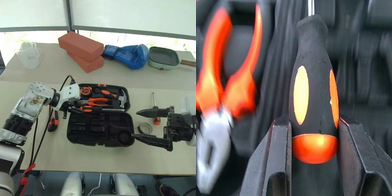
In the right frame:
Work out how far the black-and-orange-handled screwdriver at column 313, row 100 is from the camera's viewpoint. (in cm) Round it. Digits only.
9
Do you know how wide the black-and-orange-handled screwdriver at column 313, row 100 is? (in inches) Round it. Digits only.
1
